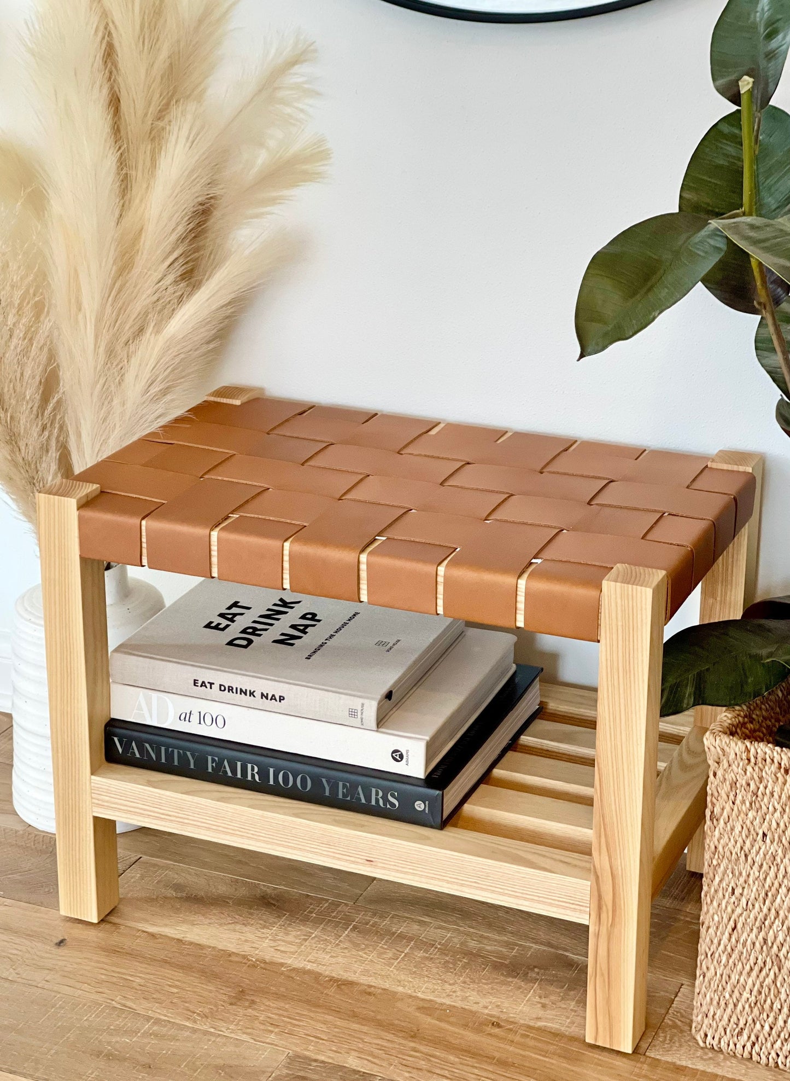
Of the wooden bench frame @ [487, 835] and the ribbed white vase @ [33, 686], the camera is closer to the wooden bench frame.
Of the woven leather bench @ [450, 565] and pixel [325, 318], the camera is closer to the woven leather bench @ [450, 565].
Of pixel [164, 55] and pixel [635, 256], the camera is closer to pixel [635, 256].
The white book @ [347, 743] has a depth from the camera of 5.8 feet.
